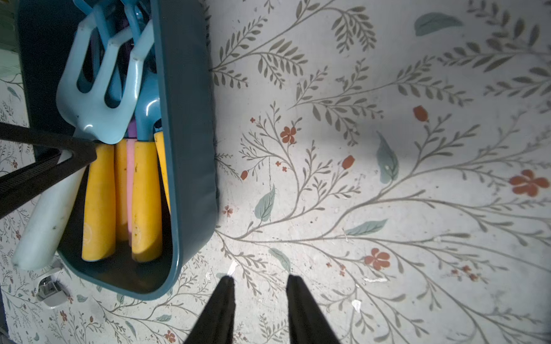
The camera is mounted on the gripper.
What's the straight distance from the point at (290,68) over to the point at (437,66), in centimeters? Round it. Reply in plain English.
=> Straight-line distance, the point at (290,68) to the point at (437,66): 9 cm.
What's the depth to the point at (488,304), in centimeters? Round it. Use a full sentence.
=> Relative to the camera, the point at (488,304) sits at a depth of 14 cm.
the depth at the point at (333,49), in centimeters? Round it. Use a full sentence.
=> In this image, the depth of the point at (333,49) is roughly 15 cm.
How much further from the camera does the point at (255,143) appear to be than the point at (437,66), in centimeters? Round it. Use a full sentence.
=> From the viewpoint, the point at (255,143) is farther than the point at (437,66) by approximately 5 cm.
